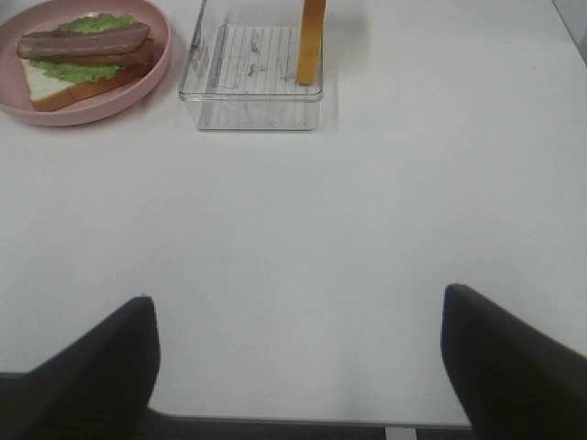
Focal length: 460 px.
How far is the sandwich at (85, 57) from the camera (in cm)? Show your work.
Actual size ≈ 13.2 cm
Edge pixels: (25, 76), (151, 38)
Size in pixels = sqrt((151 - 25)^2 + (76 - 38)^2) = 132 px
Depth = focal length * actual size / size in pixels = 460 * 13.2 / 132 = 46.0 cm
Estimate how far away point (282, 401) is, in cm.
30.7
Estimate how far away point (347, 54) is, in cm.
50.8
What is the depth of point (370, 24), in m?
0.538
